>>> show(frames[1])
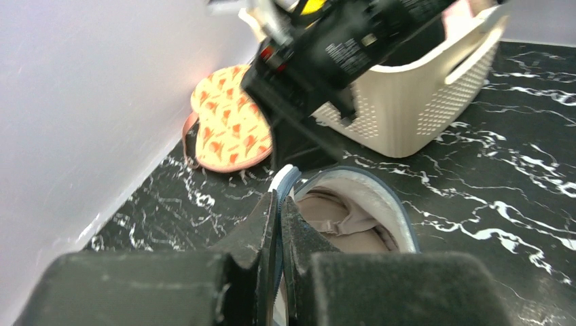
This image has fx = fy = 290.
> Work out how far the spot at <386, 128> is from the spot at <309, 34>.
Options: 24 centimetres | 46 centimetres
24 centimetres
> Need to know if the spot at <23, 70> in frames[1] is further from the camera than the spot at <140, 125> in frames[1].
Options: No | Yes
No
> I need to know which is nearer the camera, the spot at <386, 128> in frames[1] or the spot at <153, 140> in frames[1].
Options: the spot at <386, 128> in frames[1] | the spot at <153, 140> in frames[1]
the spot at <386, 128> in frames[1]
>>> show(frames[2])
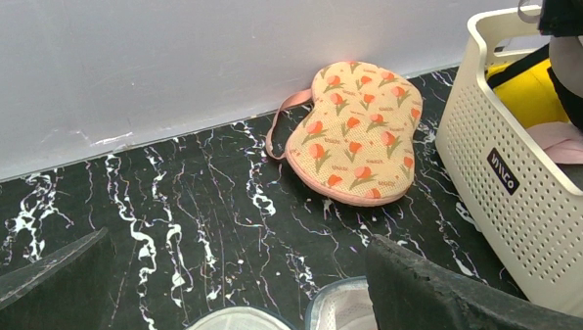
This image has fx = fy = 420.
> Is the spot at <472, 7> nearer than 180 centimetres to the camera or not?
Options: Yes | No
Yes
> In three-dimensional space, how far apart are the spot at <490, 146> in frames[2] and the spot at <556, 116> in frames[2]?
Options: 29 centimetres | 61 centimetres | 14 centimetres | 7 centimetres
14 centimetres
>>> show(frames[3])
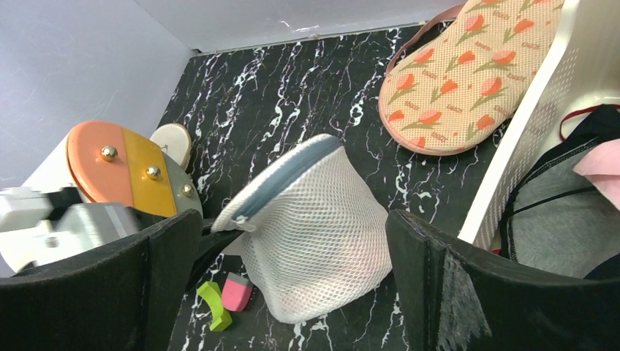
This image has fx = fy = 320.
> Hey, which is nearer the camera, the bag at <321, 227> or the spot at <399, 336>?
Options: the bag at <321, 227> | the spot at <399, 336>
the bag at <321, 227>
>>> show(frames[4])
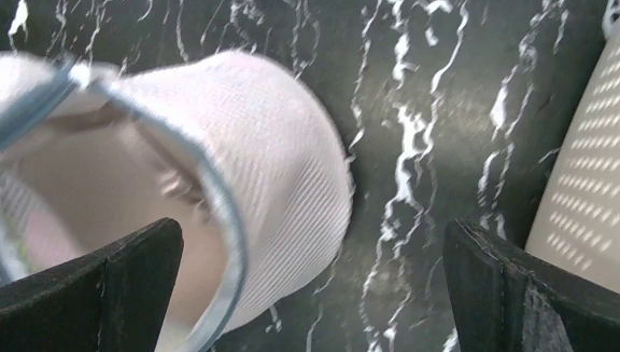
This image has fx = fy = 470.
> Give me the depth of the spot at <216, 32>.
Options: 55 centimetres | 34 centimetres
34 centimetres
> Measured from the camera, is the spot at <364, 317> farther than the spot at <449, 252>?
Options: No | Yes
Yes
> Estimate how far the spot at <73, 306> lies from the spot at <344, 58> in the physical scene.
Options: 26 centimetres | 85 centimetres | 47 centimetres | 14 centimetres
26 centimetres
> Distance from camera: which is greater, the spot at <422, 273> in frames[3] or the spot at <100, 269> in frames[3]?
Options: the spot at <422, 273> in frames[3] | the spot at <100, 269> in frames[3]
the spot at <422, 273> in frames[3]
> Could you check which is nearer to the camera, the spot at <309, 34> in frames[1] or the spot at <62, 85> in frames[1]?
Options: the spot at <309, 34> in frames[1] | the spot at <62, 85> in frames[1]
the spot at <309, 34> in frames[1]
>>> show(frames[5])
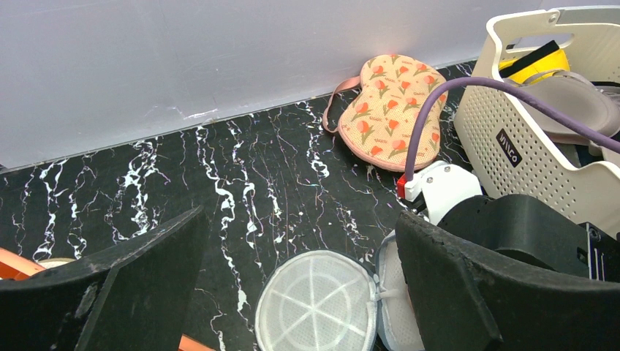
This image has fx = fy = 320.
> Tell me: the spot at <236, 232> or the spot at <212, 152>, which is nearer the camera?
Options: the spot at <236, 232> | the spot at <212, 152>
the spot at <236, 232>
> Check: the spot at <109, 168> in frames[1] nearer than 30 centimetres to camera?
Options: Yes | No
No
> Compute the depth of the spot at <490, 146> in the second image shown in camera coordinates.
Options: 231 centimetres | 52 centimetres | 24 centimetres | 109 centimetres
52 centimetres
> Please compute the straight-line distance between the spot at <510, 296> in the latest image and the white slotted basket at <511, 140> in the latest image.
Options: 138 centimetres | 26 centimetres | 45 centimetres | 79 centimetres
45 centimetres
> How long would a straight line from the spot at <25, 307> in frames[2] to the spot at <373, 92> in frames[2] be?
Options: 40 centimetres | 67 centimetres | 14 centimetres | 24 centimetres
67 centimetres
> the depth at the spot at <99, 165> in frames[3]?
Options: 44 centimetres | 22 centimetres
44 centimetres
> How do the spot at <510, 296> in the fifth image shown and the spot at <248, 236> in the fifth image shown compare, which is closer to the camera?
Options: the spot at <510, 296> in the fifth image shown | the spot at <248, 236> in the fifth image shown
the spot at <510, 296> in the fifth image shown
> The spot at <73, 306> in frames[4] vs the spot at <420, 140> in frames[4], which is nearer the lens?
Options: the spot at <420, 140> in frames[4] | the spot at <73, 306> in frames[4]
the spot at <73, 306> in frames[4]
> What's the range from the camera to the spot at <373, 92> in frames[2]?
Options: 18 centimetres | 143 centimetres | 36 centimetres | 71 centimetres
71 centimetres
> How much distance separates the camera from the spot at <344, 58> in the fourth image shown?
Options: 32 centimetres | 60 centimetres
32 centimetres
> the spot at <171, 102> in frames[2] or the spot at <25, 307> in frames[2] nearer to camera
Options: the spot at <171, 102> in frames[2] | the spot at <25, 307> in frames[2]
the spot at <25, 307> in frames[2]
